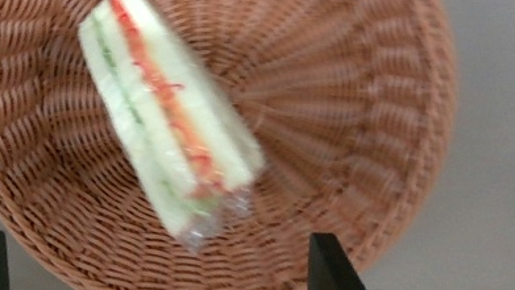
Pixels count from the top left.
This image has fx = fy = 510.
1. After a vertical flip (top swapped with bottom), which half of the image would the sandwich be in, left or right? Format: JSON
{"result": "left"}
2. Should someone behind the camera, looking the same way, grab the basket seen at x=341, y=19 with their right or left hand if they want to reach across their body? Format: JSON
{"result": "left"}
